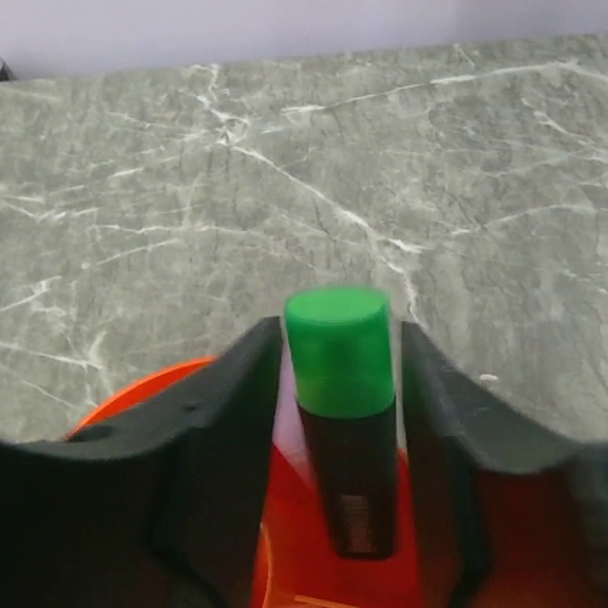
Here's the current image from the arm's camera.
how wide the green-capped marker at 339,327 is?
Answer: 2.4 cm or so.
